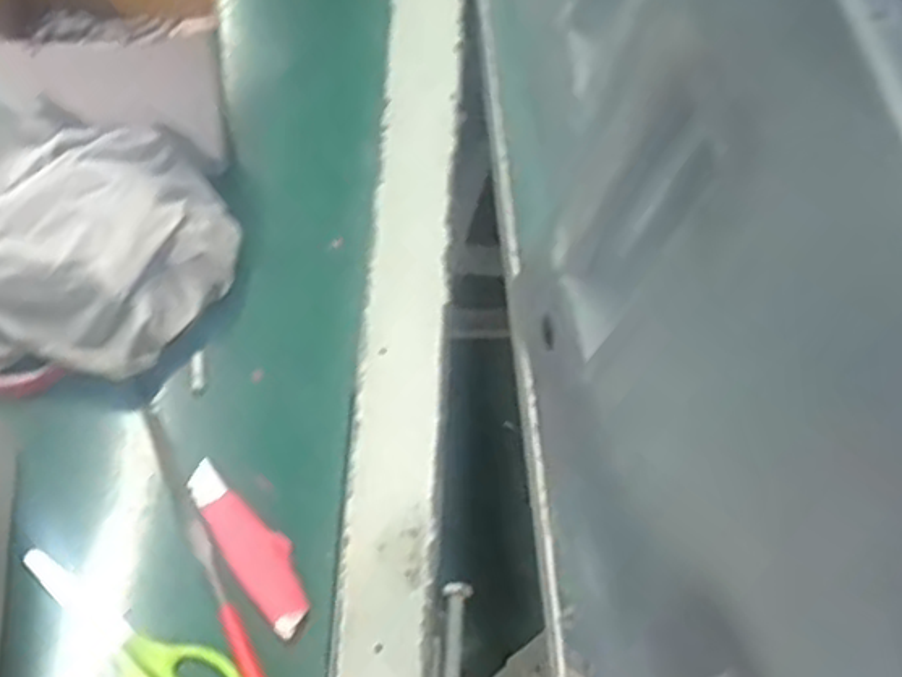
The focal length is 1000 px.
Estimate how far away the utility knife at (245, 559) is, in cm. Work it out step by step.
Opposite edges: (195, 468), (304, 619)
Physical size parallel to the image plane ~ 9.5 cm
Apparent size = sqrt((304 - 195)**2 + (619 - 468)**2) = 186 px
Distance = focal length * physical size / apparent size = 1000 * 9.5 / 186 = 51.1 cm
